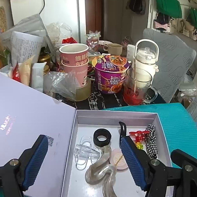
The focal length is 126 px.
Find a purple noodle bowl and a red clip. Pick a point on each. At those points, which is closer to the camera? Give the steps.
Purple noodle bowl: pixel (111, 73), depth ≈ 39.1 cm
Red clip: pixel (138, 135), depth ≈ 28.9 cm
Compare the depths: 28.9 < 39.1
Closer to the camera: red clip
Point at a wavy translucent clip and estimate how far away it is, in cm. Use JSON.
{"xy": [102, 172], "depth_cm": 22.2}
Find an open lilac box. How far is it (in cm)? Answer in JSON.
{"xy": [165, 145], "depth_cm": 23.6}
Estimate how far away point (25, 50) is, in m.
0.370
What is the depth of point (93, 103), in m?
0.433
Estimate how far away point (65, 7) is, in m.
0.660
